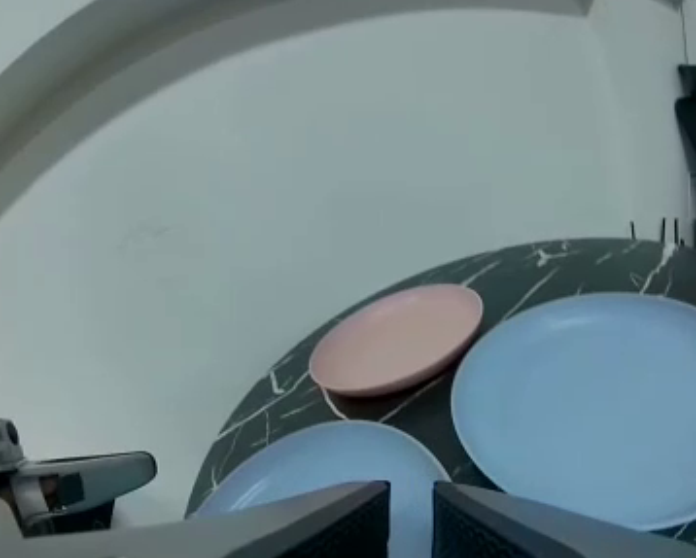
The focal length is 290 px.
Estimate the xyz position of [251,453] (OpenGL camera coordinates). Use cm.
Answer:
(-12.7, -20.8, -31.8)

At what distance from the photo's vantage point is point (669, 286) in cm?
22.7

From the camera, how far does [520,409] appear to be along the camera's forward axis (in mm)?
194

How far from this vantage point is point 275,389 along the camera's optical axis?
1.475 feet

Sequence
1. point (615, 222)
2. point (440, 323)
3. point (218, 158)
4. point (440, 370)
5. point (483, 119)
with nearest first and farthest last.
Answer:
point (440, 370) < point (440, 323) < point (218, 158) < point (483, 119) < point (615, 222)

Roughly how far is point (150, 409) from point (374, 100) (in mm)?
850

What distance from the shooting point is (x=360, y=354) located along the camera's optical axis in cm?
41.9

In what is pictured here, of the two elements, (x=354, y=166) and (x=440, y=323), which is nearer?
(x=440, y=323)

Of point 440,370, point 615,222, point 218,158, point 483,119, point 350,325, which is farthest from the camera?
point 615,222

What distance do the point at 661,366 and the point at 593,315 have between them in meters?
0.09

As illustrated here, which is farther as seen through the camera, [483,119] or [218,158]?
[483,119]

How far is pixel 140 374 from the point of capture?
0.59 meters

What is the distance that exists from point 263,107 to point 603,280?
668mm

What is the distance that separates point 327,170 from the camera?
2.014ft

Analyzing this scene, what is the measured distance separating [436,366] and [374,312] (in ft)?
0.71

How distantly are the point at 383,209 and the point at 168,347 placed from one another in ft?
1.83

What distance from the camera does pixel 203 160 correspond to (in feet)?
1.85

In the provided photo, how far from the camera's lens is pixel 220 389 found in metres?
0.64

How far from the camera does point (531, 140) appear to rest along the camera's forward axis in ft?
2.22

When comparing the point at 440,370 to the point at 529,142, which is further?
the point at 529,142

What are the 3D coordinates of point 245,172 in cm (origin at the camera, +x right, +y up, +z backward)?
(-20.4, 21.3, -58.5)

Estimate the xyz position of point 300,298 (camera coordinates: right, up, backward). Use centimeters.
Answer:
(-10.4, -4.1, -64.5)

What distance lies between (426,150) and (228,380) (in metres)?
0.69
